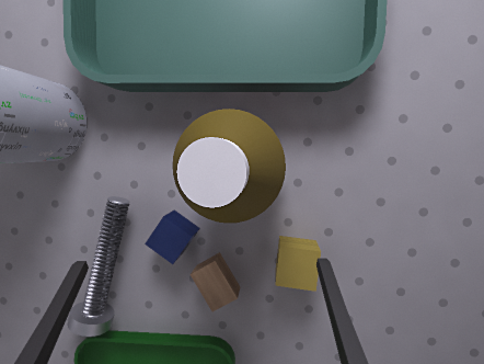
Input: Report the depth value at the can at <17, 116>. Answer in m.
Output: 0.221 m.
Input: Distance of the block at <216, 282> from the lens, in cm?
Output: I'd estimate 28.2 cm.
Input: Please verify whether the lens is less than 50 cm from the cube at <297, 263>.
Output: yes
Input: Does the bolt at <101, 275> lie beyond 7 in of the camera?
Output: yes
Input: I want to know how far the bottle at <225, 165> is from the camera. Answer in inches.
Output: Close to 5.4 in.
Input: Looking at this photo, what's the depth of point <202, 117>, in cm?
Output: Around 18.0 cm.
